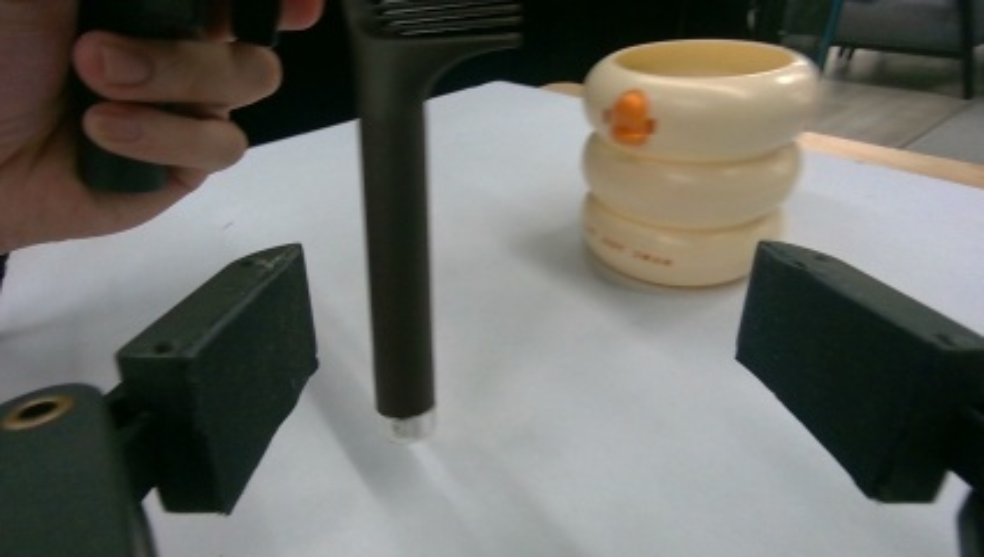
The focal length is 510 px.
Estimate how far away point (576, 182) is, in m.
0.369
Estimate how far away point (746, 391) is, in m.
0.197
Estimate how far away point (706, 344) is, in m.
0.220
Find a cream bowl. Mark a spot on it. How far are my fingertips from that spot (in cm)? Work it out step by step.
Where the fingertips would meet: pixel (530, 317), depth ≈ 11.2 cm
Cream bowl: pixel (699, 100), depth ≈ 19.9 cm
Ahead = object depth − fingertip depth = 19.9 − 11.2 = 8.7 cm
Right of the fingertips ≈ 7.5 cm
Down from the fingertips ≈ -7.9 cm
Straight-line distance = √(ahead² + right² + down²) = √(8.7² + 7.5² + (-7.9)²) = 13.9 cm
